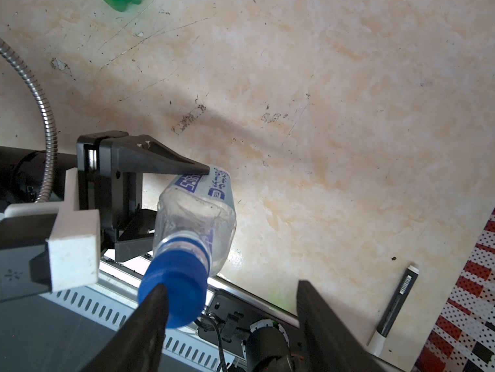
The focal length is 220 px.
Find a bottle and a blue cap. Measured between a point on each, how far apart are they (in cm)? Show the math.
Bottle: pixel (195, 220), depth ≈ 15.0 cm
Blue cap: pixel (176, 269), depth ≈ 9.8 cm
Offset in the image plane ≈ 1.0 cm
Depth offset = 15.0 − 9.8 = 5.2 cm
Total distance = √(offset in the image plane² + depth offset²) = √(1.0² + 5.2²) = 5.3 cm
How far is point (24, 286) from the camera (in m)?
0.11
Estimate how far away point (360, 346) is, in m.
0.06
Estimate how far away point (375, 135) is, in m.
0.34
